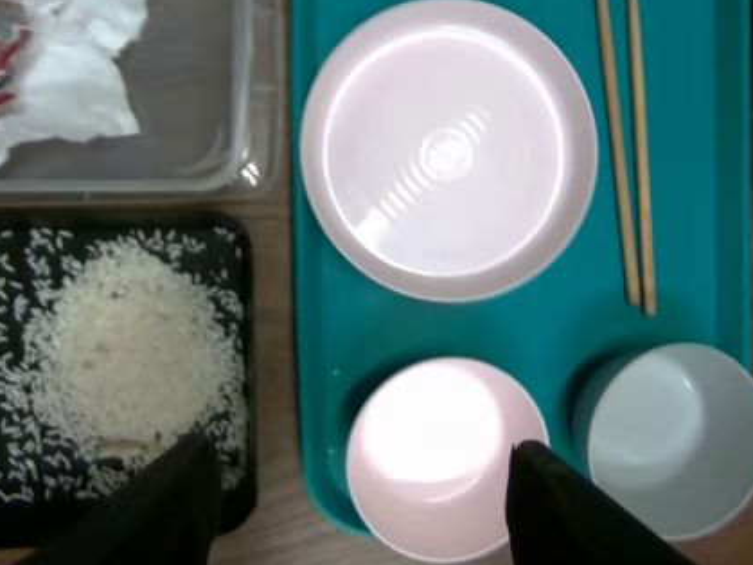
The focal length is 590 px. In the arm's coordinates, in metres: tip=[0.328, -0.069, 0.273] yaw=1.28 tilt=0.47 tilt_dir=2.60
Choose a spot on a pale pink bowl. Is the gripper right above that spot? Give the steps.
Pale pink bowl: pixel (446, 416)
Spot straight below the gripper: (309, 309)
Offset right in the picture ≈ 0.088 m
Offset up in the picture ≈ -0.069 m
Picture right, in the arm's axes = (cos(yaw), sin(yaw)) = (cos(1.28), sin(1.28)) = (0.287, 0.958)
Picture up, in the arm's axes = (-sin(yaw), cos(yaw)) = (-0.958, 0.287)
Move = offset right × picture right + offset up × picture up = 0.088 × (0.287, 0.958) + (-0.069) × (-0.958, 0.287) = (0.091, 0.065) m
New position = tip + move = (0.328, -0.069) + (0.091, 0.065) = (0.419, -0.004) m
Length of the move = √(0.091² + 0.065²) = 0.112 m
Lined up (within 0.02 m)? 0.112 ≥ 0.02, so no
